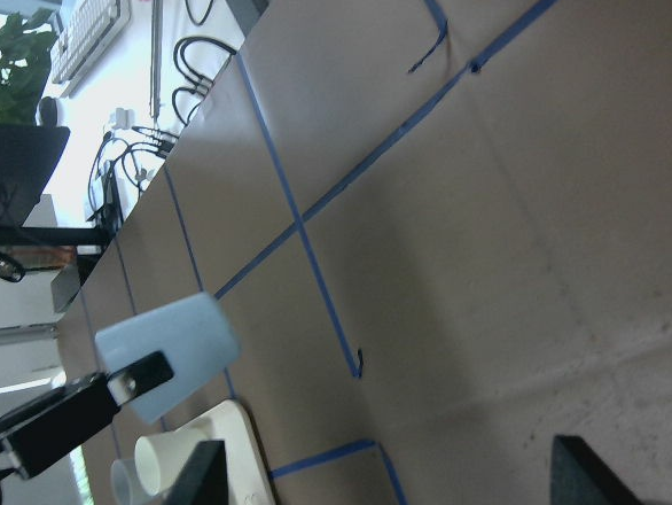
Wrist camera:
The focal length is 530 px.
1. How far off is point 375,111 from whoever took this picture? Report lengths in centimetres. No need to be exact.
~49 cm.
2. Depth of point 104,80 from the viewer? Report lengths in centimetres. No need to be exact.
~116 cm.
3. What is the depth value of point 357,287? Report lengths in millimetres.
~522 mm.
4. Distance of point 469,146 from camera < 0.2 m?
No.
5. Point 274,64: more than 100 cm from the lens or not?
No.
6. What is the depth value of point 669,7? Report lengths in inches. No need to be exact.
~12 in.
